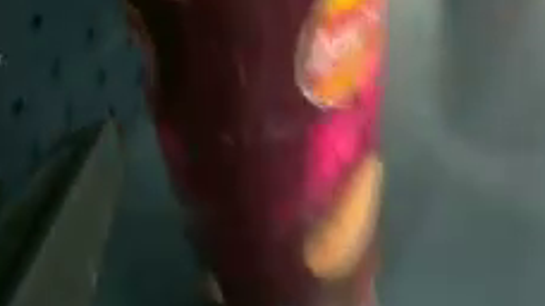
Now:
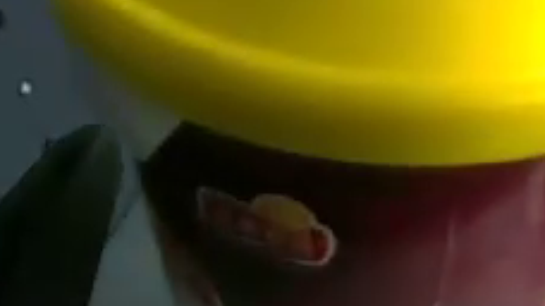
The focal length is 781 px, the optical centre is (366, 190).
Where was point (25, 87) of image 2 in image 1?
out of view
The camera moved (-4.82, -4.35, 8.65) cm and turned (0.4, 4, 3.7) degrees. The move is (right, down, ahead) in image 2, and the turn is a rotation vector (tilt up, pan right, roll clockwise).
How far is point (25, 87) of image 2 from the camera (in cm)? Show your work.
Match in image 1: out of view, so can't triangulate
Depth ≈ 23.4 cm
